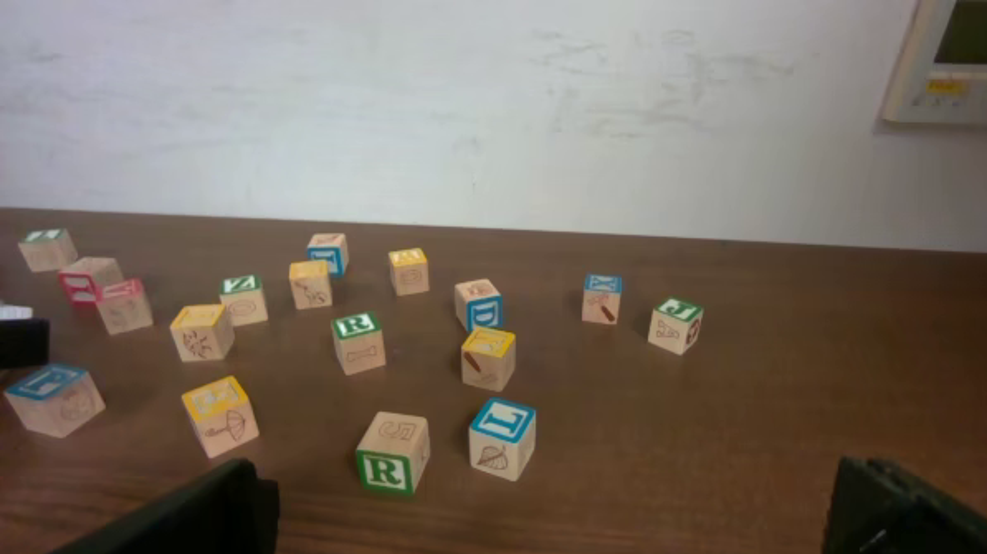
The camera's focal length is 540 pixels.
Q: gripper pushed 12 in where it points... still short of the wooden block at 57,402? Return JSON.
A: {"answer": false}
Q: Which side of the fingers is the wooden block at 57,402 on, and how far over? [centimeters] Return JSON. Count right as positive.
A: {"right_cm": -28.4}
